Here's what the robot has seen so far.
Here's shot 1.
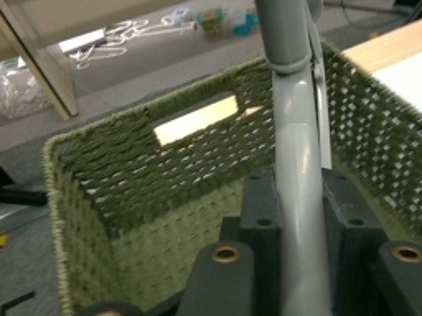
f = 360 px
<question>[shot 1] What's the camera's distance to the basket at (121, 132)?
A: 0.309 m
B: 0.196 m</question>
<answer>A</answer>
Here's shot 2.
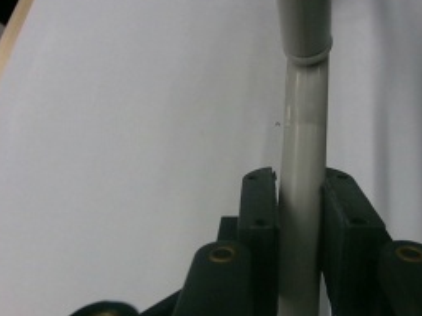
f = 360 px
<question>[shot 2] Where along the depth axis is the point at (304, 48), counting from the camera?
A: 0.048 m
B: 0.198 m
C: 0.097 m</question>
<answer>C</answer>
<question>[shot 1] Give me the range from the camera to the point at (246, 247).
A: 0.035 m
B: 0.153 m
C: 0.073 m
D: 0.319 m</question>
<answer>C</answer>
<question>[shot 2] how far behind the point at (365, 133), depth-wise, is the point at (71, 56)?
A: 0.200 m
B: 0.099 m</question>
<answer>A</answer>
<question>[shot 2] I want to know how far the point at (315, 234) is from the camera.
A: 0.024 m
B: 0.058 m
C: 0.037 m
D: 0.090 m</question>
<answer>D</answer>
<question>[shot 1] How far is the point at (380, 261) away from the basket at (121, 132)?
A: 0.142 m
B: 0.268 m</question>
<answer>B</answer>
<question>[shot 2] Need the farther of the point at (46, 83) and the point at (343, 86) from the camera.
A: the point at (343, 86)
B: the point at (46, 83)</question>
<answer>B</answer>
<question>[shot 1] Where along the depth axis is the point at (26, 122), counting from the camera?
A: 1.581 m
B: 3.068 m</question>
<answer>A</answer>
